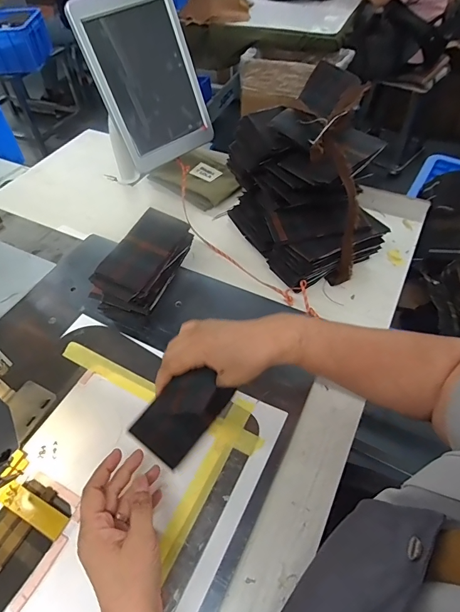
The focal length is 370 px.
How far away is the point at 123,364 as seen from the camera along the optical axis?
488 mm

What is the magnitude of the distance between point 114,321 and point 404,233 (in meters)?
0.516

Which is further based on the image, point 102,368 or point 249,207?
point 249,207

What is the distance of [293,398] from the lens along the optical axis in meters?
0.457

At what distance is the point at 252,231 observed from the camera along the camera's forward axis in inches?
24.63

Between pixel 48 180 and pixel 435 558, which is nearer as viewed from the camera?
pixel 435 558

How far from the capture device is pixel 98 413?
17.72 inches

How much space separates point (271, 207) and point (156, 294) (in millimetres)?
241

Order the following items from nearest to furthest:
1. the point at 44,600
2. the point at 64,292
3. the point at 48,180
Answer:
the point at 44,600, the point at 64,292, the point at 48,180

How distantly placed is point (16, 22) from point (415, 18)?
1860 mm

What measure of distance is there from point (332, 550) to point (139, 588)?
6.16 inches

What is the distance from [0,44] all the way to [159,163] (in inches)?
76.32

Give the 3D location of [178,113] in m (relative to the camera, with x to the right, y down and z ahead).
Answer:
(-0.079, -0.290, 0.567)

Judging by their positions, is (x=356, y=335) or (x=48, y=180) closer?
(x=356, y=335)

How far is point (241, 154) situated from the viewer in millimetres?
590

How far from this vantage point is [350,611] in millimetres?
237

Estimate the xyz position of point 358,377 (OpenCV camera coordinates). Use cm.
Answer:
(13.4, 7.5, 38.6)

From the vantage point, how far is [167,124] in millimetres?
561

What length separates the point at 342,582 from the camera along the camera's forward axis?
258mm

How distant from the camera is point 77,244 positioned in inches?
25.78

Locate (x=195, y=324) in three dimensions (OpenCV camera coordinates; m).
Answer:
(-0.041, 0.022, 0.432)

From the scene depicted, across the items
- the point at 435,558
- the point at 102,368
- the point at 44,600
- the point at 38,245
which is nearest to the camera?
the point at 435,558

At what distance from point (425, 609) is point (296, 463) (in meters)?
0.209
